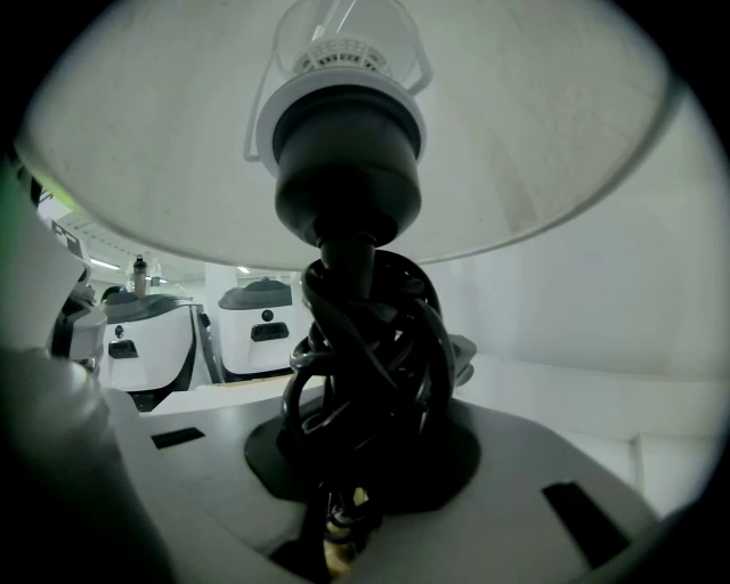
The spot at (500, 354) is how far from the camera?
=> 21.9 centimeters.
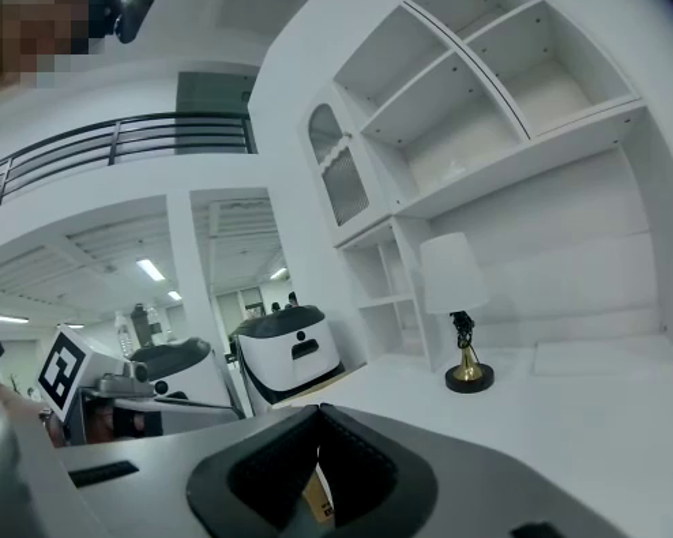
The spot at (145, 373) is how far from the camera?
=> 14.5 centimeters.
